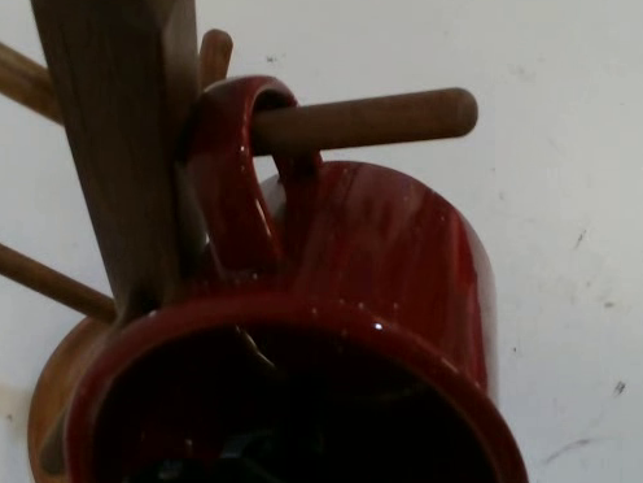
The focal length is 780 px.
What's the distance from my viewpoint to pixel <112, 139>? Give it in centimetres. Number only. 15.7
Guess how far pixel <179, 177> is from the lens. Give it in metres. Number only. 0.169
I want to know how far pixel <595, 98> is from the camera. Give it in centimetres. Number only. 54.3
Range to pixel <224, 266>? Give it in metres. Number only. 0.157
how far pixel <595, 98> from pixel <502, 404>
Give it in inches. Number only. 9.3
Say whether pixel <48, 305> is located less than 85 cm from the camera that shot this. yes
